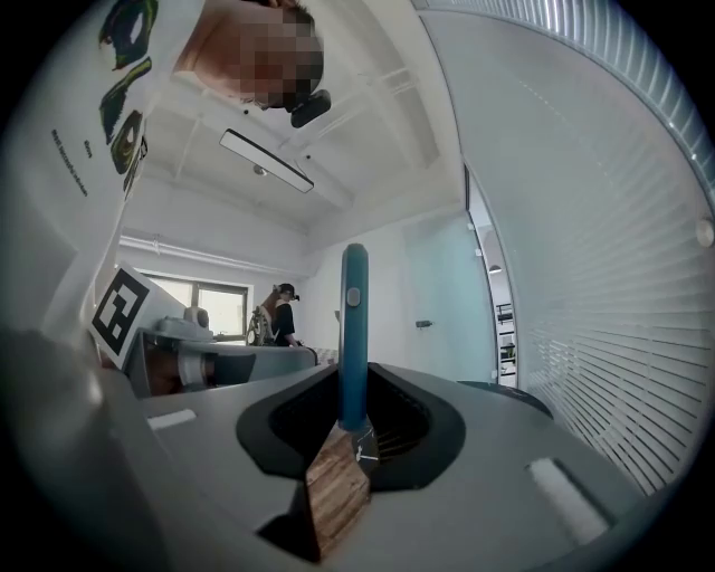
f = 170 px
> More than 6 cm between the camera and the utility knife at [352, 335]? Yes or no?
Yes.
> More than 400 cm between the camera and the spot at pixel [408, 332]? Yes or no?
No.
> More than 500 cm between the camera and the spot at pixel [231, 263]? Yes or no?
No.
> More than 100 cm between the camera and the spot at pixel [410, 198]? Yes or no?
Yes.
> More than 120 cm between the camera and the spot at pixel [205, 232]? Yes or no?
Yes.
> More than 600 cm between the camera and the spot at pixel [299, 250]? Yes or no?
No.
